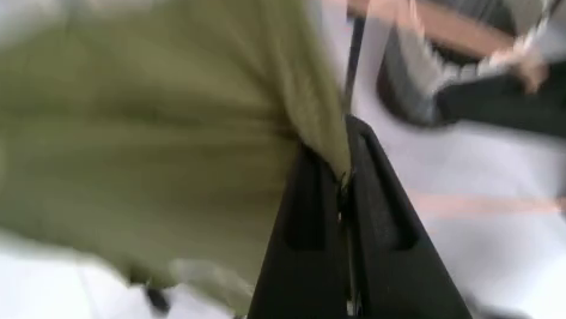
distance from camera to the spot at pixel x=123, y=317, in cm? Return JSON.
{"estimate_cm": 103.5}

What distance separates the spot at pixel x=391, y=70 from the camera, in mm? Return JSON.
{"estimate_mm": 1066}

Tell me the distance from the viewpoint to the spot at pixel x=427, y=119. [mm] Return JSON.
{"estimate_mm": 1080}

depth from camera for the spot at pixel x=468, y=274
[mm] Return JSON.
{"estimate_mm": 1026}

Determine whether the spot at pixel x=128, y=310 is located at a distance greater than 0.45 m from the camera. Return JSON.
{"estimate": true}

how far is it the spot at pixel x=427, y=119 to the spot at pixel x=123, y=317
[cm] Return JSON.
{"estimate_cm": 96.6}

